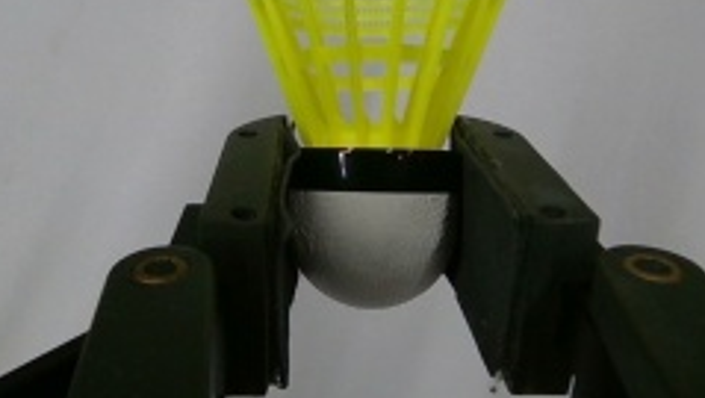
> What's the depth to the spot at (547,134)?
21.3 cm
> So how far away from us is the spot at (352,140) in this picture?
8.4 cm
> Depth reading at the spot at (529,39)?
22.3 cm
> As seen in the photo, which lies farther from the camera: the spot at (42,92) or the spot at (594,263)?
the spot at (42,92)
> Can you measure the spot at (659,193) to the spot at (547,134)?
3.8 cm
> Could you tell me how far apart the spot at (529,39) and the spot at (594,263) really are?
17.0 cm
